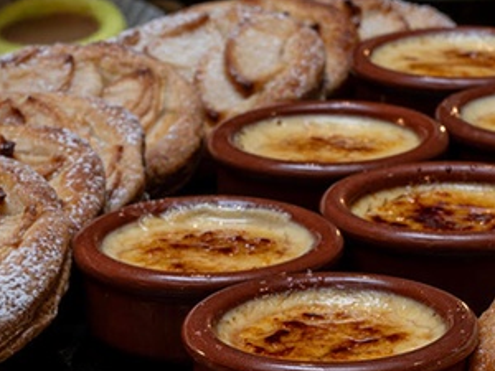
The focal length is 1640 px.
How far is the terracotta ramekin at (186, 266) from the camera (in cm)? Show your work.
Opposite edges: (102, 342), (308, 209)
Physical span ≈ 22.1 cm
Apparent span = √((308 − 102)² + (342 − 209)²) = 245 px
Distance from the camera = focal length × physical span / apparent span = 1640 × 22.1 / 245 = 147.9 cm
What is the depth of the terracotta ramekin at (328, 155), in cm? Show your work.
Opposite edges: (209, 155), (448, 143)
Physical span ≈ 27.3 cm
Apparent span = √((448 − 209)² + (155 − 143)²) = 239 px
Distance from the camera = focal length × physical span / apparent span = 1640 × 27.3 / 239 = 187.3 cm
